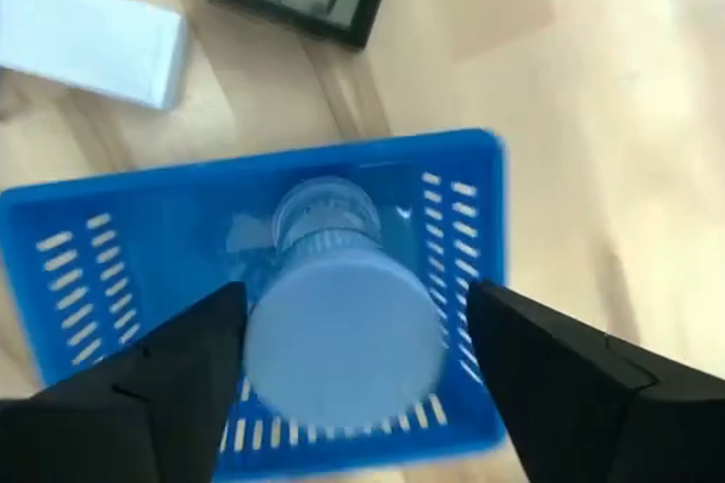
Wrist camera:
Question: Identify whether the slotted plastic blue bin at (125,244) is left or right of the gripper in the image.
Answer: Left.

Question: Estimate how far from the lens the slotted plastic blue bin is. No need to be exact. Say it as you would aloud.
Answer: One hundred ninety-two millimetres.

